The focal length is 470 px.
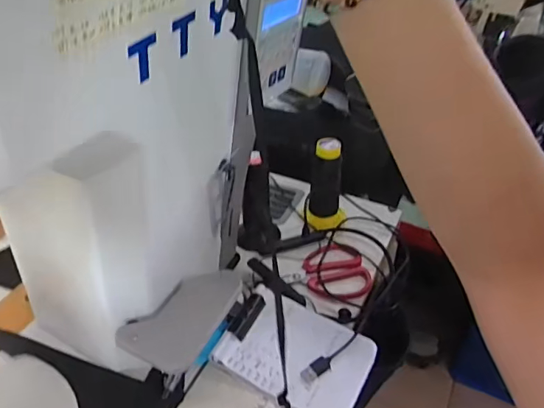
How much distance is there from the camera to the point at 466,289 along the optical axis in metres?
0.292

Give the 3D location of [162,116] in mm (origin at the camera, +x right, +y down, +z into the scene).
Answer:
(-69, -55, 294)

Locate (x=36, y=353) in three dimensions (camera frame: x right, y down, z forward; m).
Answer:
(-0.238, 0.152, 0.474)

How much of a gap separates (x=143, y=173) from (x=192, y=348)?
0.548 ft

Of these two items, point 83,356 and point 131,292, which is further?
point 83,356

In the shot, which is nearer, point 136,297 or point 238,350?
point 136,297

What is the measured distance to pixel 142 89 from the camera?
0.263m

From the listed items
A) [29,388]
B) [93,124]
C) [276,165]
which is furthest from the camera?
[276,165]

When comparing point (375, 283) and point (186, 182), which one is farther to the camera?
point (375, 283)

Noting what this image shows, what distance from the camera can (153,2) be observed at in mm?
240

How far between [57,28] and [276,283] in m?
0.421

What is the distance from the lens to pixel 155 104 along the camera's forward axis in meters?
0.280

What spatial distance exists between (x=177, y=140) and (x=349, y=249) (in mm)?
373

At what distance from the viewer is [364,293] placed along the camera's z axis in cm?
55.5

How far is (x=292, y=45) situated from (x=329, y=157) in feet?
0.685

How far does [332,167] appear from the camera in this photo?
24.03 inches

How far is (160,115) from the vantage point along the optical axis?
0.292m

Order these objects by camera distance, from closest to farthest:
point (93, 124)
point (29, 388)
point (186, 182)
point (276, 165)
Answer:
point (93, 124)
point (186, 182)
point (29, 388)
point (276, 165)

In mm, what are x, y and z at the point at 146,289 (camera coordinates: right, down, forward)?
(-103, 70, 385)

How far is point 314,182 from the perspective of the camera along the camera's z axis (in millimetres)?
627

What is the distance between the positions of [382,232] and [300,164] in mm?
185

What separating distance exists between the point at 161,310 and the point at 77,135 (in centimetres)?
23.3

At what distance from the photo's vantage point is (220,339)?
49.6cm
